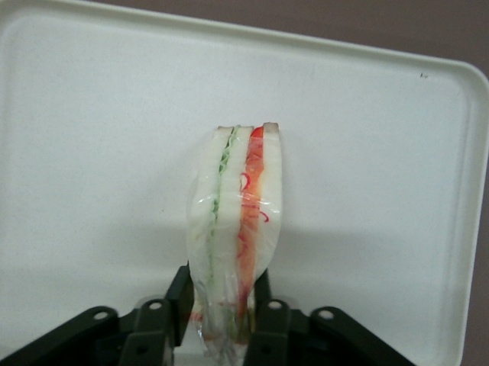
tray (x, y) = (92, 152)
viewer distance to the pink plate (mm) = Not found
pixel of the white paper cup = Not in frame
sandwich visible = Yes
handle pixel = Not in view
